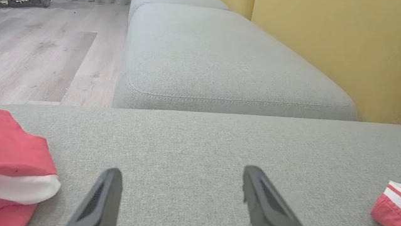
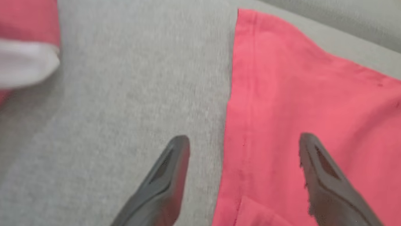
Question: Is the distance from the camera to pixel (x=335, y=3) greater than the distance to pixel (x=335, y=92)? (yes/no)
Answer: Yes.

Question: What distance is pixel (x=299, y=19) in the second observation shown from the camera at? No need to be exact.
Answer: 34 centimetres.

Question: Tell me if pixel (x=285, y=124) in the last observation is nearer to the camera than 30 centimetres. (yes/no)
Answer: Yes.

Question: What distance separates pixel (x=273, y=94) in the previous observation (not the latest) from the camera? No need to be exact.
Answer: 69 centimetres.

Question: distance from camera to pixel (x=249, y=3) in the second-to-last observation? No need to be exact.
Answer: 172 centimetres.

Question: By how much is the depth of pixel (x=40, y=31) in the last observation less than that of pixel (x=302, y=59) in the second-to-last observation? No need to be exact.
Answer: 79 centimetres.

